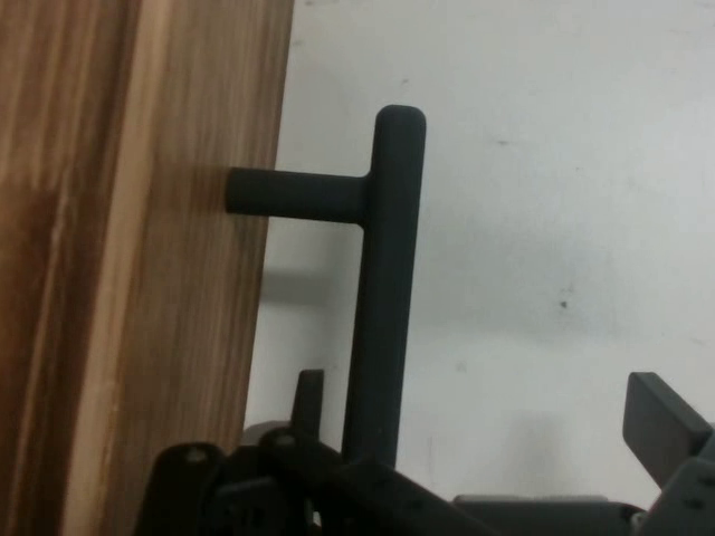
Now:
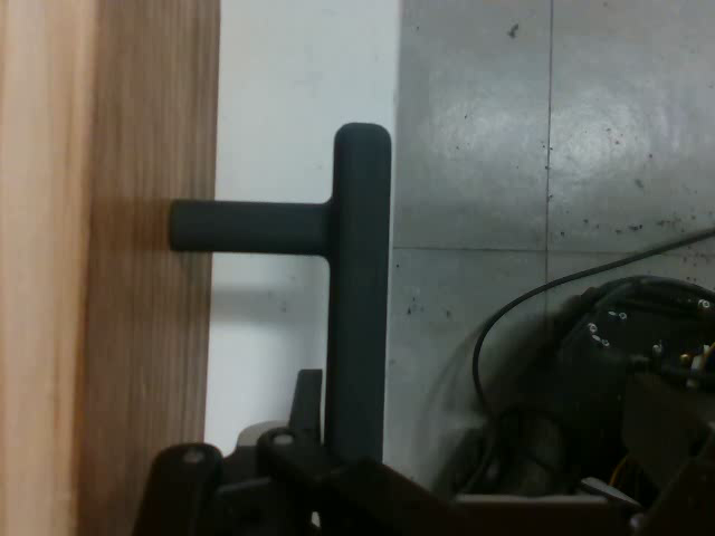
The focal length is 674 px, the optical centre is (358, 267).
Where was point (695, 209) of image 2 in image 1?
out of view
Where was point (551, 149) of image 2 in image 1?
out of view
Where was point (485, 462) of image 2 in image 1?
out of view
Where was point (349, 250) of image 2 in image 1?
moved
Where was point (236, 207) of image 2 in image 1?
moved
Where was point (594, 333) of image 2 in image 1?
out of view
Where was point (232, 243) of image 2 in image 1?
moved
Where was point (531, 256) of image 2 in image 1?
out of view
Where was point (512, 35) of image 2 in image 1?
out of view
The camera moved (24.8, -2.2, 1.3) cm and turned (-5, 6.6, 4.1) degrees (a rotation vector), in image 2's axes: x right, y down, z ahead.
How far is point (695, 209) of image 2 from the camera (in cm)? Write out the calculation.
In image 1: out of view, so can't triangulate
Depth ~ 82.3 cm
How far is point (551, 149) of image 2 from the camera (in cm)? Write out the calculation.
In image 1: out of view, so can't triangulate
Depth ~ 82.0 cm
